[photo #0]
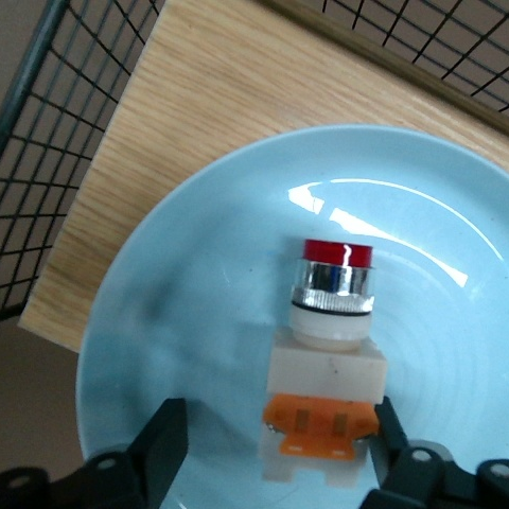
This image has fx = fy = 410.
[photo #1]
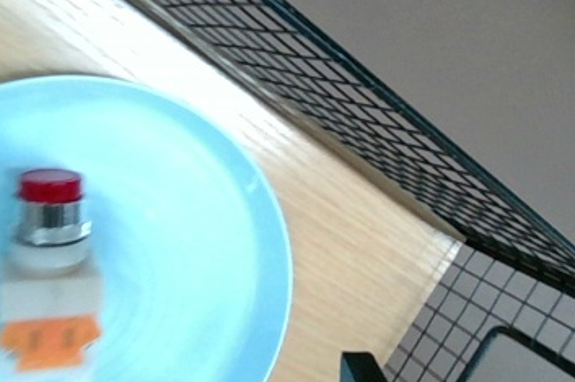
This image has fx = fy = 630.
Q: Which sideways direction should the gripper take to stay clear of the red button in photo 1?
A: right
